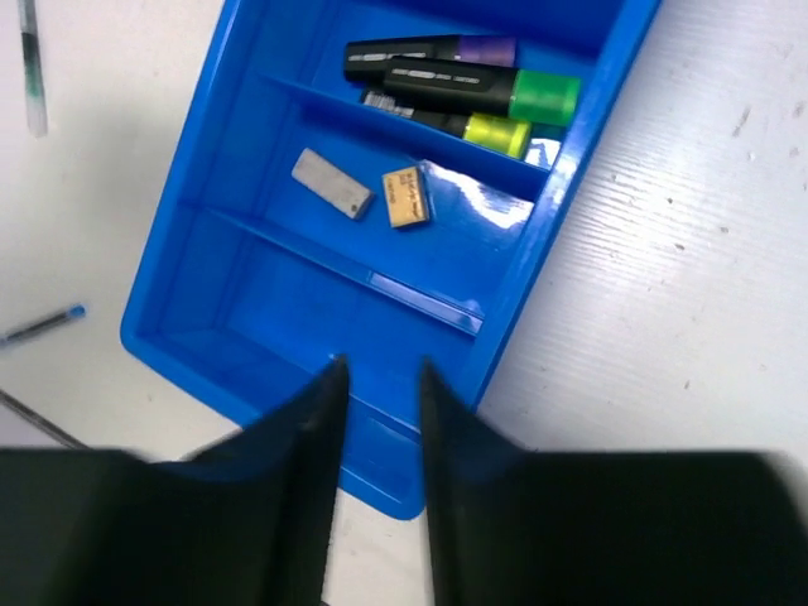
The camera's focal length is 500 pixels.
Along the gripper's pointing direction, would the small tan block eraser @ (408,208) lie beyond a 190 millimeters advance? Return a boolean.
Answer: false
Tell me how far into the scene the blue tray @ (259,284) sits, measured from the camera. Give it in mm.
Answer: about 343 millimeters
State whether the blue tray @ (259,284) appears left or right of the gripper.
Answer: left
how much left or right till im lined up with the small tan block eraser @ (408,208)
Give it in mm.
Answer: right: 8 millimeters
